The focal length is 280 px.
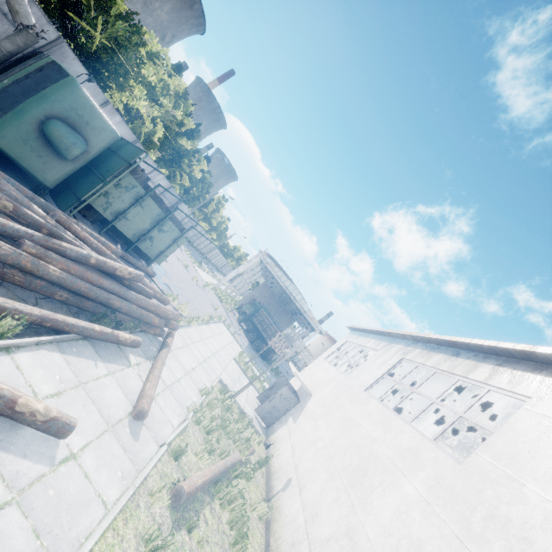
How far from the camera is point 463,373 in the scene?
786cm

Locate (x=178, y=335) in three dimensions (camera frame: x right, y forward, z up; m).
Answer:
(-4.28, 12.08, -2.62)

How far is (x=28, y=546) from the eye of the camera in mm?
3059

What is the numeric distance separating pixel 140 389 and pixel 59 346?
2.24m

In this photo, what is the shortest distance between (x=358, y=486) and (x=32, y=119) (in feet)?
41.8

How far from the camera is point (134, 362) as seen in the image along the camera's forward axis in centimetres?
753

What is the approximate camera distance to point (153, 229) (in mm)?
13367

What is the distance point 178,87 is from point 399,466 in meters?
21.3

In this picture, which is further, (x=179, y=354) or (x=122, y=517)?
(x=179, y=354)

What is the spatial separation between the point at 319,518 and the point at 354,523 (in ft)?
3.85

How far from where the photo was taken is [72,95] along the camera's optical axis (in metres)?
7.70

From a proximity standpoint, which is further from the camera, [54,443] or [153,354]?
[153,354]

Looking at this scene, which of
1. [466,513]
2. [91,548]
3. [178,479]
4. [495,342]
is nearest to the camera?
[91,548]

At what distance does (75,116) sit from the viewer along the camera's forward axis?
7953 millimetres

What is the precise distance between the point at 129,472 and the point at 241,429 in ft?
20.4

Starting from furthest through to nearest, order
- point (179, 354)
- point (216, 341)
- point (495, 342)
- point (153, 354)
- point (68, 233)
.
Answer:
point (216, 341), point (179, 354), point (153, 354), point (495, 342), point (68, 233)

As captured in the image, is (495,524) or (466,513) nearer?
(495,524)

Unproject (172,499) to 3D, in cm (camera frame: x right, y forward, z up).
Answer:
(-200, 534, -433)

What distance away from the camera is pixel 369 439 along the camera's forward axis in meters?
8.12

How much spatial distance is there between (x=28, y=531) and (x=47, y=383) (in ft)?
7.03

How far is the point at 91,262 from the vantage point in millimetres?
6777

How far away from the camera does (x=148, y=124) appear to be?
654 inches

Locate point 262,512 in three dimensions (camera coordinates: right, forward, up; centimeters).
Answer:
(-38, 783, -672)
